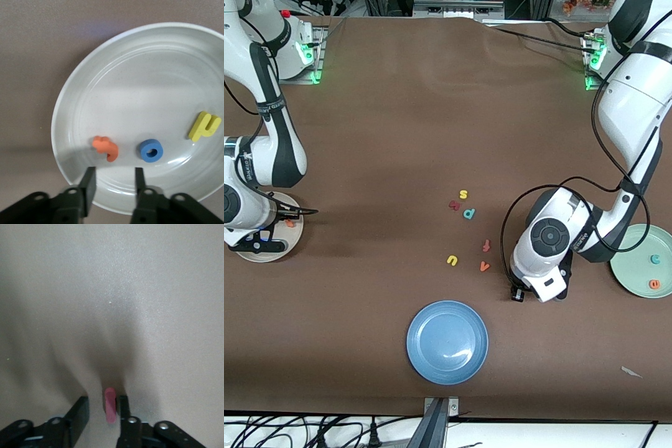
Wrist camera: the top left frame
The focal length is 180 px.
How far apart are the jaw tips and the beige plate seen at (131, 79)?
A: 0.091 metres
B: 0.138 metres
-> A
